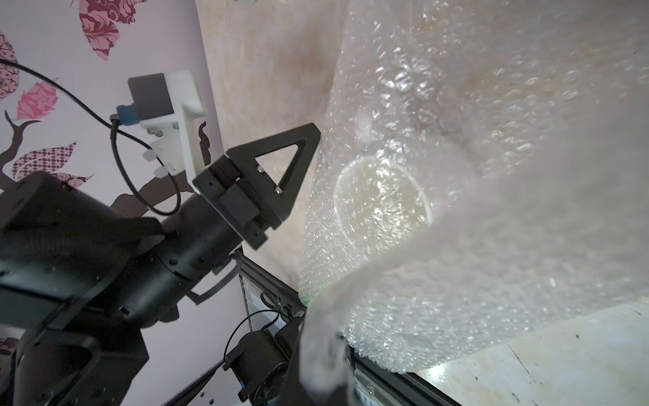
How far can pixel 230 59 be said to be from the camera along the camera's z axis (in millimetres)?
434

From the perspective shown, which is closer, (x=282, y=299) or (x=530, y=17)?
(x=530, y=17)

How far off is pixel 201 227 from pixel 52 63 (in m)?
0.478

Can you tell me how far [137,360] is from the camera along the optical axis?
17.2 cm

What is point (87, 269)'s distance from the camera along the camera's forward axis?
0.458 ft

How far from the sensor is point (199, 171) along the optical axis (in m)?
0.179

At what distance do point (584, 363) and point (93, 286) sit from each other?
349mm

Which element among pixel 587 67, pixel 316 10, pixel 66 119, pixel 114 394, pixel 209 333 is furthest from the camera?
pixel 209 333

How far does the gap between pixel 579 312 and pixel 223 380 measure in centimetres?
41.1

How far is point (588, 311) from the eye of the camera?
142 millimetres

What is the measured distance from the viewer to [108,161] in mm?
450

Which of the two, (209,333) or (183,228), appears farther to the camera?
(209,333)

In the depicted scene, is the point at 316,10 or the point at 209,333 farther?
the point at 209,333

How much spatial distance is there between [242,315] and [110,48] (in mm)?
678

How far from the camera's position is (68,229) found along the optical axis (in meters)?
0.129

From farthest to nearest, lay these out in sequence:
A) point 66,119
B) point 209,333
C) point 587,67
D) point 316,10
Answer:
point 209,333, point 66,119, point 316,10, point 587,67

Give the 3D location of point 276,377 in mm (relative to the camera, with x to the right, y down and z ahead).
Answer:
(-69, 235, 348)

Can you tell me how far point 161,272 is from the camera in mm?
177

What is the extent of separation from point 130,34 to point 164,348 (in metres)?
0.651

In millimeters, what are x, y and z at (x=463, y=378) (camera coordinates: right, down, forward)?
(149, 175, 262)

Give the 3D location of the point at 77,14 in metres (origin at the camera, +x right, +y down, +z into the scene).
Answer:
(-0.432, -0.307, 0.388)

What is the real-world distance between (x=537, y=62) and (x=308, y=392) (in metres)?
0.211

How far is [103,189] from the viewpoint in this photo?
1.485 ft
